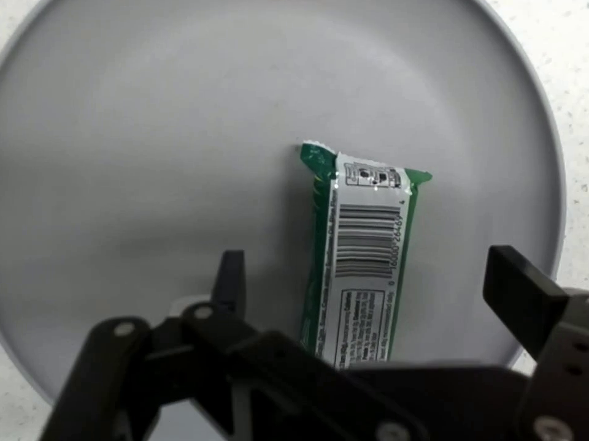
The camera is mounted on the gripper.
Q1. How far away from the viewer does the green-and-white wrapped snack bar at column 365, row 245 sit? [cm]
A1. 18.8

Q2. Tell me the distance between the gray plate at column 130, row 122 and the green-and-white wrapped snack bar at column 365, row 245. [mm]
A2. 116

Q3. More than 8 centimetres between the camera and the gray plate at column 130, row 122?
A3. yes

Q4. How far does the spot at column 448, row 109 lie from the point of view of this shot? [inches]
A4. 7.9

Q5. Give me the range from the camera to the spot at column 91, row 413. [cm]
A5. 7.9

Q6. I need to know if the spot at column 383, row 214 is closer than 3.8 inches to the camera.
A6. no

